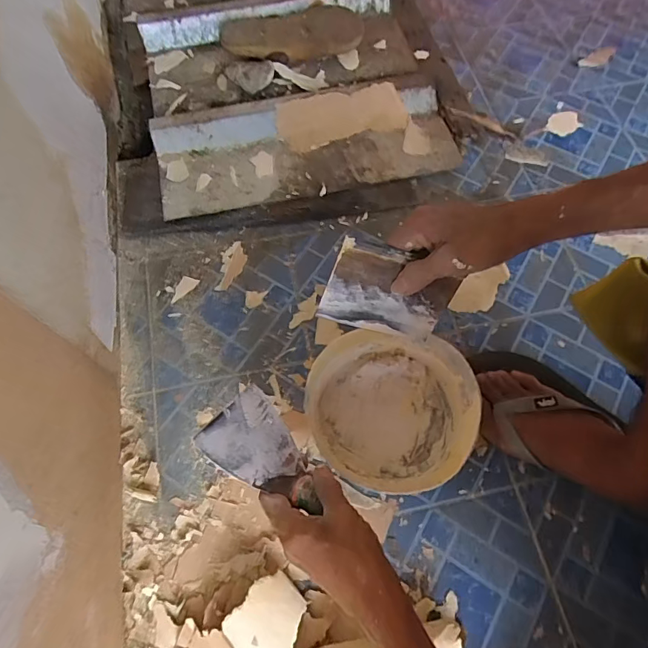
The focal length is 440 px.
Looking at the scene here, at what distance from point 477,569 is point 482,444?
0.13m

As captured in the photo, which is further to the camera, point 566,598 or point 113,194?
point 113,194

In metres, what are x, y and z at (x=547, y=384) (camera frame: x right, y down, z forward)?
(0.270, 0.074, 0.527)

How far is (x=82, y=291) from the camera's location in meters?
0.51

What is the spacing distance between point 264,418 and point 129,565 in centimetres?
23.3

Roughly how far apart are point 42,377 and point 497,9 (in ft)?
3.38

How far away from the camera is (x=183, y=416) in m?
0.53

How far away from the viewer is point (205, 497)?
1.626ft

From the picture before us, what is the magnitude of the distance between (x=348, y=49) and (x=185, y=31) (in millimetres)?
300

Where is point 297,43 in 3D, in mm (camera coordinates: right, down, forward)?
(-46, -483, 751)

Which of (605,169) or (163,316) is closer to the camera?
(163,316)

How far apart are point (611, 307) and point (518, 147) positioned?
0.41m

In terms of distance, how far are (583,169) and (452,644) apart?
693 mm

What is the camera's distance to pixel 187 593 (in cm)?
45.6

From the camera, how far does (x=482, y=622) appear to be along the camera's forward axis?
449mm

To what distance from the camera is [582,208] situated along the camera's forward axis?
0.34m

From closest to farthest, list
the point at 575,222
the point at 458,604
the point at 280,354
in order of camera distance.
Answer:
the point at 575,222
the point at 458,604
the point at 280,354

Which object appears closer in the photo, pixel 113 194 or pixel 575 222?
pixel 575 222

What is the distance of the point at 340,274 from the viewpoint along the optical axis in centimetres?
39.1

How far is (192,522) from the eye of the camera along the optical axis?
1.592ft

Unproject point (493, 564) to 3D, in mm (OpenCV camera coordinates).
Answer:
(184, 261, 473)

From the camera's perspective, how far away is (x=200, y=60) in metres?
0.78

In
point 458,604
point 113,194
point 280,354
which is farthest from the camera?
point 113,194
